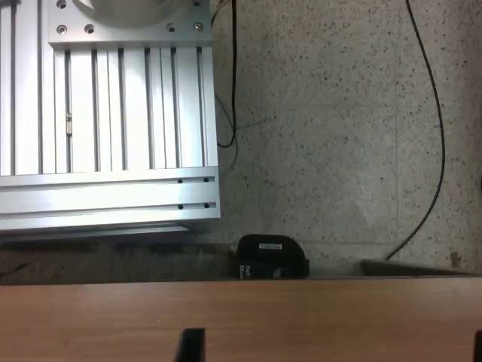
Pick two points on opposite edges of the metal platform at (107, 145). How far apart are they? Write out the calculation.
Physical size ≈ 24.4 cm
Endpoints: (103, 24), (110, 229)
Size in pixels = √((110 - 103)² + (229 - 24)²) = 205 px
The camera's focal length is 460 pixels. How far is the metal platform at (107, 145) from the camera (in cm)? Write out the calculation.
Depth = focal length · physical size / size in pixels = 460 · 24.4 / 205 = 54.8 cm
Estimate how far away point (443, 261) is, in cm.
134.9
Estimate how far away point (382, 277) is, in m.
0.59
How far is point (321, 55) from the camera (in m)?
1.39
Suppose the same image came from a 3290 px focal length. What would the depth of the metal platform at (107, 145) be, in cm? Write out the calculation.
Depth = focal length · physical size / size in pixels = 3290 · 24.4 / 205 = 391.6 cm
